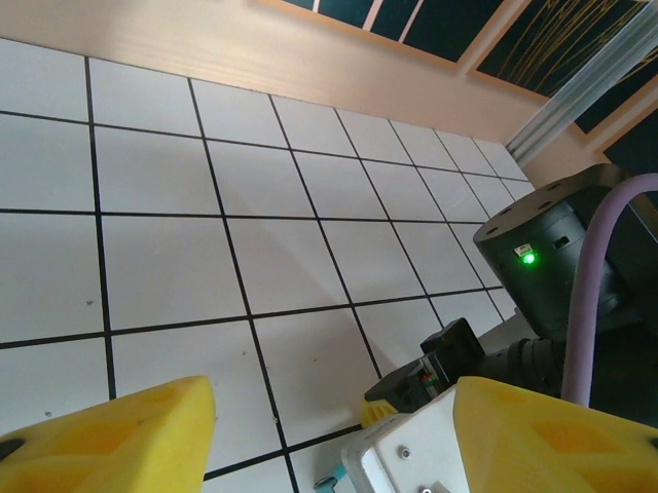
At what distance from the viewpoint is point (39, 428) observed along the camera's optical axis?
0.068 m

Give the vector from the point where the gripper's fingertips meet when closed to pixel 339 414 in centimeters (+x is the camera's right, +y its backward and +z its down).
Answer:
(0.8, -21.2, 9.1)

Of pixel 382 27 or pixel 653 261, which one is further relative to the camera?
pixel 382 27

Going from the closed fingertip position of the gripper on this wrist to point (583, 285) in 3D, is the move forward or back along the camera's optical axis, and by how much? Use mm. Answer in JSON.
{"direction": "forward", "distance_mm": 40}

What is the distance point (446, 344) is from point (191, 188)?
254 mm

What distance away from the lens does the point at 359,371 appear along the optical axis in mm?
337

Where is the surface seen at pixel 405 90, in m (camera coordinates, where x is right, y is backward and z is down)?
(0.113, -0.584, -0.228)

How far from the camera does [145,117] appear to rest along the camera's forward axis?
0.389 metres

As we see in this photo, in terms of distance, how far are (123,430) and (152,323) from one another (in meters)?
0.229

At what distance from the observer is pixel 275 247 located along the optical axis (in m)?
0.372

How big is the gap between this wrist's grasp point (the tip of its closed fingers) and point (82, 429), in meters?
0.050

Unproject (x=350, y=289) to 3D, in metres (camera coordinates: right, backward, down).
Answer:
(0.022, -0.385, 0.038)

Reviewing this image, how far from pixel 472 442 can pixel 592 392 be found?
141 mm

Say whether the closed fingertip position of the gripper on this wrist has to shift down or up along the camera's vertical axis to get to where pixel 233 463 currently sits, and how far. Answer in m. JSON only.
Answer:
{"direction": "down", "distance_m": 0.101}

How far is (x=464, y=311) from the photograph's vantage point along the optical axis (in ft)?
1.453

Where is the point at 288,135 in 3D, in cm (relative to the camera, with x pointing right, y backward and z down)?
(-4.6, -48.0, -13.4)

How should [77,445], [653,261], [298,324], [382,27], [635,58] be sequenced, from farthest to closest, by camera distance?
[635,58] → [382,27] → [298,324] → [653,261] → [77,445]

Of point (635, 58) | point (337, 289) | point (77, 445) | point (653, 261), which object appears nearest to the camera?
point (77, 445)

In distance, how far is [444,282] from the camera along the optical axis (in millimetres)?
455

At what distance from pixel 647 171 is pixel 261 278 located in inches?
25.28

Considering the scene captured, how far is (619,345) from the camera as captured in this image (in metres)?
0.187

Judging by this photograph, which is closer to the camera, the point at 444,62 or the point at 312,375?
the point at 312,375

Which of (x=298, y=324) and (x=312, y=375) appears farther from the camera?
(x=298, y=324)

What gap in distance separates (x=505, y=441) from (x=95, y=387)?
0.818 ft

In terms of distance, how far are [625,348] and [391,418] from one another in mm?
118

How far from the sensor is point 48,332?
0.249 m

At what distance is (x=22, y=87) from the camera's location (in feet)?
1.126
